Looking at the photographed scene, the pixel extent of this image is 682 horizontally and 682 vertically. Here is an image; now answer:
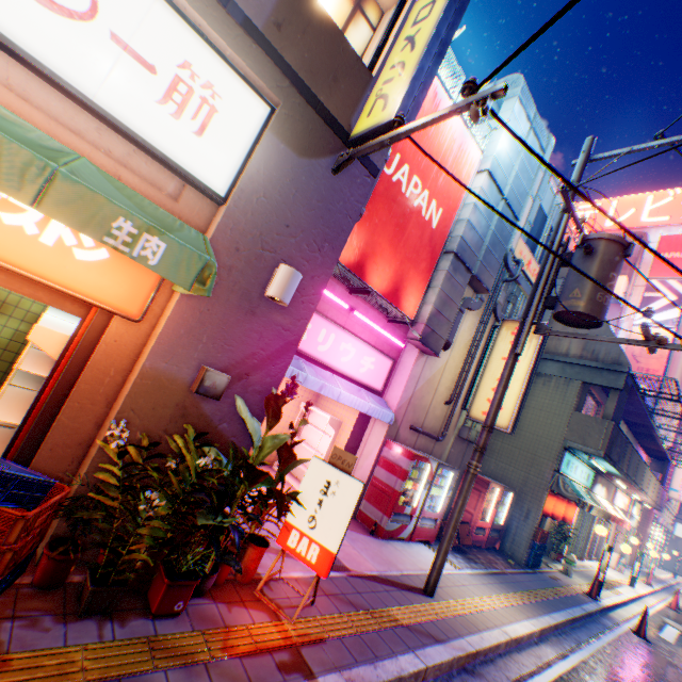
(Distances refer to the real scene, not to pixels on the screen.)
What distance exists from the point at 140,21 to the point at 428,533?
10.7m

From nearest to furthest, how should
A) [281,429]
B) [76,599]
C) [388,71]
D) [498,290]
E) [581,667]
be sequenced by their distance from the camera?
[76,599] < [388,71] < [581,667] < [281,429] < [498,290]

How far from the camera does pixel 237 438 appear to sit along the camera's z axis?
4.26 metres

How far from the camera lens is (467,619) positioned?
5.81 metres

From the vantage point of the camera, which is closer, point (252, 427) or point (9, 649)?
point (9, 649)

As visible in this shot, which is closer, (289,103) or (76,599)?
(76,599)

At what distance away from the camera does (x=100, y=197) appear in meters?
2.52

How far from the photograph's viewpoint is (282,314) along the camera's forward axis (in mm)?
4398

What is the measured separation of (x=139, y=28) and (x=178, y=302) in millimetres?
2545

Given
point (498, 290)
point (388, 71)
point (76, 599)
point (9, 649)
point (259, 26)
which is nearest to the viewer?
point (9, 649)

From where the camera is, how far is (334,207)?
4641 millimetres

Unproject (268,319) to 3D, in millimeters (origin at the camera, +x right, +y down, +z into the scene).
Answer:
(-916, -274, 4281)

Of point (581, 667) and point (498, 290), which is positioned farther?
point (498, 290)

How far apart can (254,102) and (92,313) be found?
2939mm

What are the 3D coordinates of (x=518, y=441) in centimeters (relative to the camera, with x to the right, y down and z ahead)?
(663, 376, 1274)

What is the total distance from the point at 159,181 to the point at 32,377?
357 cm

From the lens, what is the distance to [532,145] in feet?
33.6

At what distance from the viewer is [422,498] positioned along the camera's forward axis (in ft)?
28.0

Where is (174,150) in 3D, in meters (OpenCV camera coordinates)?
(-1.71, -1.95, 3.49)

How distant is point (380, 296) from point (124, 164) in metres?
5.23

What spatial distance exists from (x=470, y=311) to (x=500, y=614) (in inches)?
286

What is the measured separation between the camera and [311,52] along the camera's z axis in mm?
4129

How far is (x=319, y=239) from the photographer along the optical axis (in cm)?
457
